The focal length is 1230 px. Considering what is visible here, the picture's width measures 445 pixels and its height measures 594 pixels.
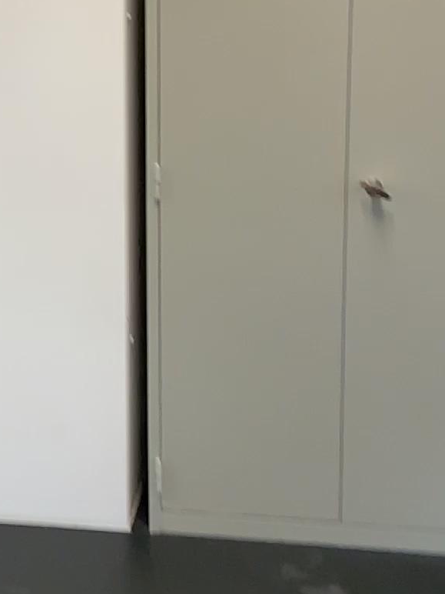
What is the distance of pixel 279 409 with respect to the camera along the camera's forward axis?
10.7 feet

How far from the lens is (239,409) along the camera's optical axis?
10.7 ft

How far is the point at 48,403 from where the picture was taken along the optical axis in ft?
10.9

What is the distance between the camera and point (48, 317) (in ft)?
10.7

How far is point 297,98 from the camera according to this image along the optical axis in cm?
301

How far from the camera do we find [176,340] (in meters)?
3.22

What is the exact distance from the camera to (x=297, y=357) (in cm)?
321

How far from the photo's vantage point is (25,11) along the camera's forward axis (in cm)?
301

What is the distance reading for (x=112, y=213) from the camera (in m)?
3.17

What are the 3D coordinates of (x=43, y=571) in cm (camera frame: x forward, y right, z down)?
(317, -45, 69)
